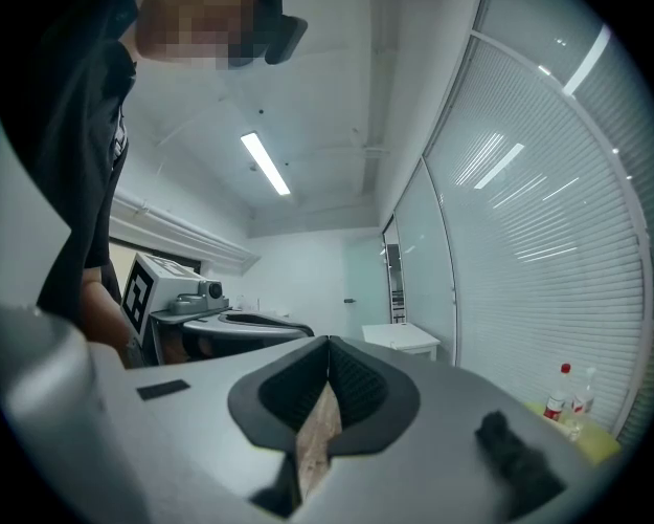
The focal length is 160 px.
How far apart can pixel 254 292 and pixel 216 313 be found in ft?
11.769

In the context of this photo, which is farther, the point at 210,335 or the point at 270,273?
the point at 270,273

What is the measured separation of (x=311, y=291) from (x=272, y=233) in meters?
1.659

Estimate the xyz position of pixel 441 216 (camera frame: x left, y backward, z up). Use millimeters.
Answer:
(-925, -1091, 368)

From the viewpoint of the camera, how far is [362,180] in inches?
118.59

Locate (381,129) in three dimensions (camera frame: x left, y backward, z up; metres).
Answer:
(-0.860, -1.981, 2.091)

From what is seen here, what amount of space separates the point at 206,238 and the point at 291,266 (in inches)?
68.51

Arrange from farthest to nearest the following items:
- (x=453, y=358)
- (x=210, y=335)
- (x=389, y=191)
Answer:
(x=389, y=191) → (x=453, y=358) → (x=210, y=335)

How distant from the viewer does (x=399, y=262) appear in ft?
10.065

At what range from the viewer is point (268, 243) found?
11.604 ft

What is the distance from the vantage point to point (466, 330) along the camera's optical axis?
839mm

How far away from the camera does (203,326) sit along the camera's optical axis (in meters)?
0.100

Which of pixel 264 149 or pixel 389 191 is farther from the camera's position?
pixel 389 191

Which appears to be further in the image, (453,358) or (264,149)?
(264,149)

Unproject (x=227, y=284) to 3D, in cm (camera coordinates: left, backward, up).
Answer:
(208.9, -299.2, -47.8)

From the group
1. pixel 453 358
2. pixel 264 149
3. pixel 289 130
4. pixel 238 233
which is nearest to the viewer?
pixel 453 358

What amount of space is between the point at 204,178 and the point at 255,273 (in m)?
2.211

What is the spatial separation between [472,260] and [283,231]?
344.6 centimetres

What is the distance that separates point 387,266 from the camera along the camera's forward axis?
3068 millimetres

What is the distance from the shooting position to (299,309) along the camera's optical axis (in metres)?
3.138

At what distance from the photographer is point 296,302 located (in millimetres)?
3174

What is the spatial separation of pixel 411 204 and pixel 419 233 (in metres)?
0.360

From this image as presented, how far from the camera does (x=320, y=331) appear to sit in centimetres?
300.1
